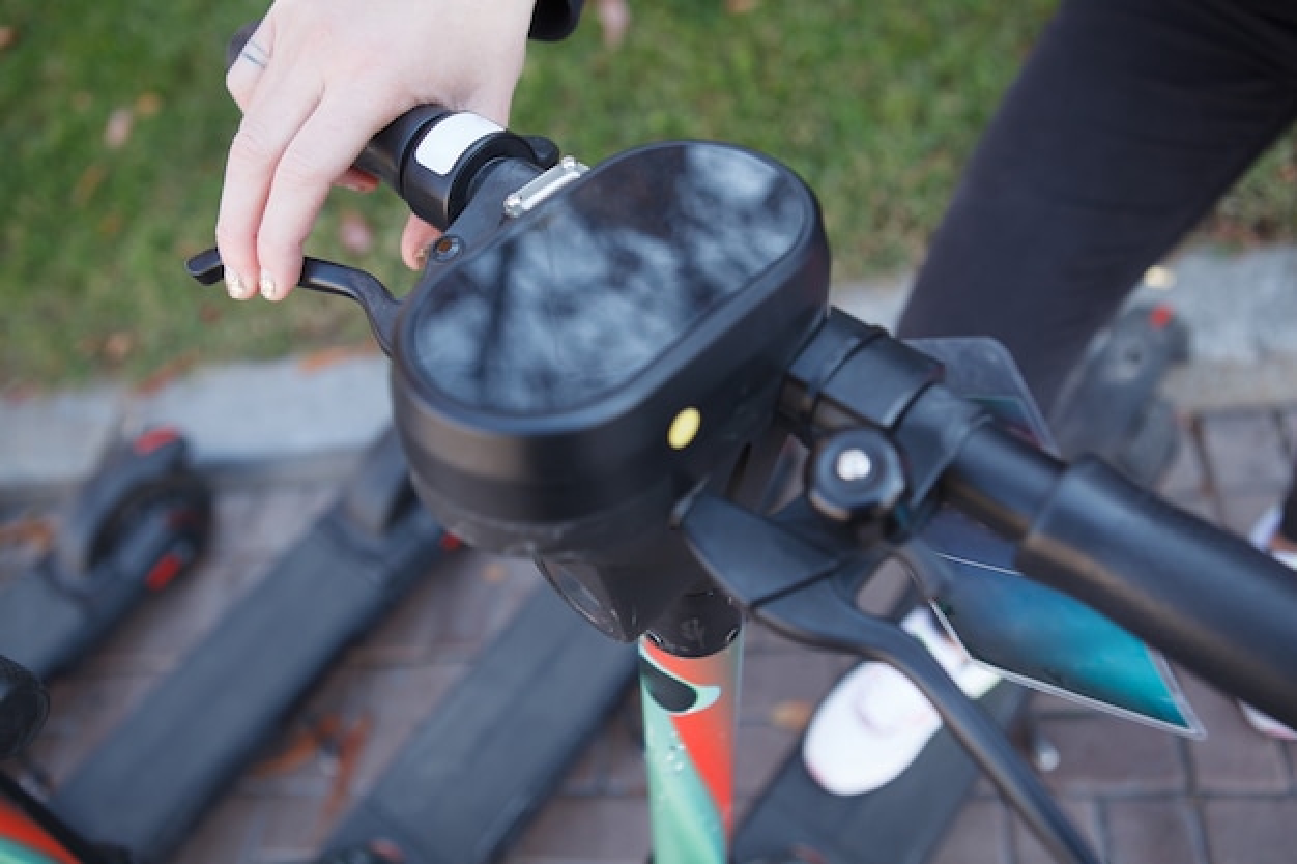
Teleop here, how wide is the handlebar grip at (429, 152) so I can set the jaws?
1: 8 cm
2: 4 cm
2

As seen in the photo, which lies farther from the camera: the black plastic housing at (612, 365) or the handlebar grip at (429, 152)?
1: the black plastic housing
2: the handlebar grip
2

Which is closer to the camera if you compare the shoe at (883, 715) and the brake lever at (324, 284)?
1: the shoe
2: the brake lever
2

